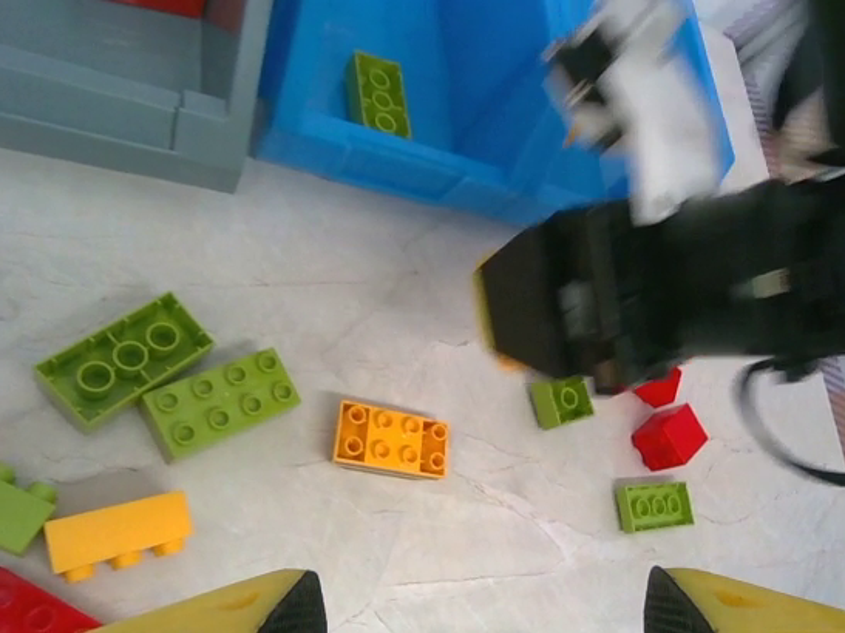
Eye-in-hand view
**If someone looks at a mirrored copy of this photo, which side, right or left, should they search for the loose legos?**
right

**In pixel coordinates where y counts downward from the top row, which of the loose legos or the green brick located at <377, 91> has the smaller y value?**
the green brick

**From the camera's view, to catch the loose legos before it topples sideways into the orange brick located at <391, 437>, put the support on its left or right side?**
right

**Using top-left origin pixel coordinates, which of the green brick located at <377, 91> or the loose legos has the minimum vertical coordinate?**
the green brick

